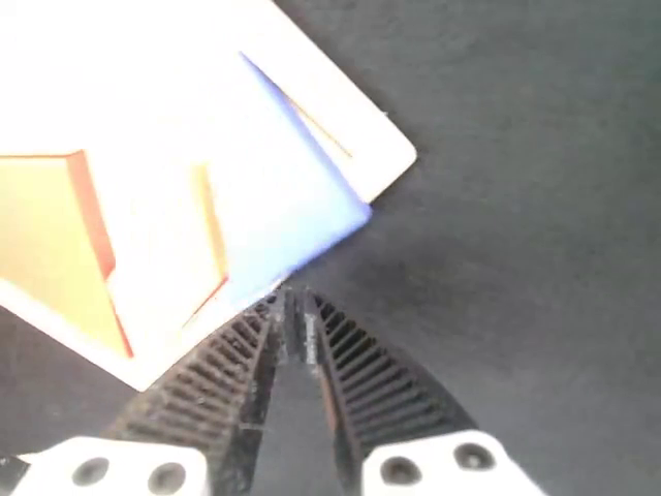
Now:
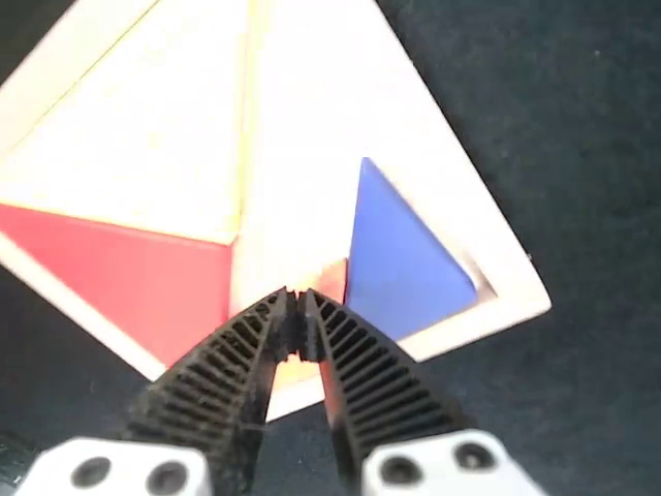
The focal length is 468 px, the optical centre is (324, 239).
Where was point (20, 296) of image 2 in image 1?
out of view
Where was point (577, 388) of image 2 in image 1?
[510, 275]
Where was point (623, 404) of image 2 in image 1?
[570, 287]
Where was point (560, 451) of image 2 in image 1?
[523, 361]
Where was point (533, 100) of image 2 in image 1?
out of view
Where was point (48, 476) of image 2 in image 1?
on the gripper
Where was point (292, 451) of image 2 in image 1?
hidden
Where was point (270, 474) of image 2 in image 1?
hidden
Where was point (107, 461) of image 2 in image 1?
on the gripper
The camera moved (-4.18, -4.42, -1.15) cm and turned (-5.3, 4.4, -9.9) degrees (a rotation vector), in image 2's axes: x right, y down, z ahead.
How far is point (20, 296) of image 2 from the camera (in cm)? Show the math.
Match in image 1: out of view, so can't triangulate
Estimated depth ≈ 15.6 cm
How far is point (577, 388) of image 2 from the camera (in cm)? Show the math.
Match in image 1: (510, 275)
Lens distortion: small
With the camera's turn undone = (510, 275) rotated by (5.3, -4.4, 9.9) degrees = (464, 259)
Disparity in y = 259 - 388 = -129 px
Pixels from centre = 259 - 239 = 20 px
Depth = (focal length × move down - pixels from centre × move ahead) / disparity = (468 × (-4.42) - 20 × (-1.15)) / (-129) = (-2068.56 - (-23)) / (-129) = -2045.56 / (-129) = 15.9 cm
